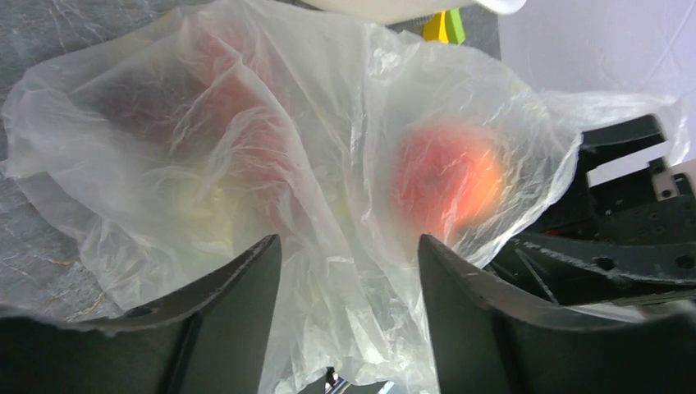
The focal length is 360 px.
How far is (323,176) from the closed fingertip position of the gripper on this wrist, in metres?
0.047

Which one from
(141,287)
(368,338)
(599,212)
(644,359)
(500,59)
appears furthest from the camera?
(500,59)

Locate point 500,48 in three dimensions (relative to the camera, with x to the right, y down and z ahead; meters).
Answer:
(0.275, -0.282, 0.665)

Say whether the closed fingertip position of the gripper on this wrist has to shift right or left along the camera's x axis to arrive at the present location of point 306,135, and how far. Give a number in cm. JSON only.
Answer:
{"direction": "left", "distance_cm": 2.2}

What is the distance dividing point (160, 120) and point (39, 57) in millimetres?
64

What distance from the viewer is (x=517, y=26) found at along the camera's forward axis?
2.151ft

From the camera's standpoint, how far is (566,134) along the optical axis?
201mm

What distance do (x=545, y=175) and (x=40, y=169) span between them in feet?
0.871

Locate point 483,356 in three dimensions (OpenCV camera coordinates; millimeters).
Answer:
(26, 32, 71)

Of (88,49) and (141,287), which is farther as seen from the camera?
(141,287)

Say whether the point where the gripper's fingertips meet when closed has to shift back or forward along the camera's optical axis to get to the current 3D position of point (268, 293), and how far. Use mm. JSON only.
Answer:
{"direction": "back", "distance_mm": 31}

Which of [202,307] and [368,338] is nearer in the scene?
[202,307]

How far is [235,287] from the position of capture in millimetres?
91

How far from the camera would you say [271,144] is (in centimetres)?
17.1

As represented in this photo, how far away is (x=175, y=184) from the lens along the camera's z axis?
185 millimetres

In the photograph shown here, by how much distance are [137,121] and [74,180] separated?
0.043 m

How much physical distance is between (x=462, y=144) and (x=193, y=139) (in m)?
0.148

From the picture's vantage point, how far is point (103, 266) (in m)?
0.198

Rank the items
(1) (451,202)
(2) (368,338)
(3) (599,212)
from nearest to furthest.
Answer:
(2) (368,338), (1) (451,202), (3) (599,212)

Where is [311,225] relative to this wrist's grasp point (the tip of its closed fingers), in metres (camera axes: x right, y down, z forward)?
(-0.017, -0.006, 0.014)

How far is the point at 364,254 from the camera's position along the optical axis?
0.571ft

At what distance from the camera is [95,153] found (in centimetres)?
18.2

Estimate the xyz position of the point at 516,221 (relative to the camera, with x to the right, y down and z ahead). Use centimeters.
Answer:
(8.8, 1.2, 19.2)

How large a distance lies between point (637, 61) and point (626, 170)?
468 mm

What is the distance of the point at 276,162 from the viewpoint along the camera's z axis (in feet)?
0.554

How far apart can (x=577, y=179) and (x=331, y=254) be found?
20.0 cm

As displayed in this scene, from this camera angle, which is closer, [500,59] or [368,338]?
[368,338]
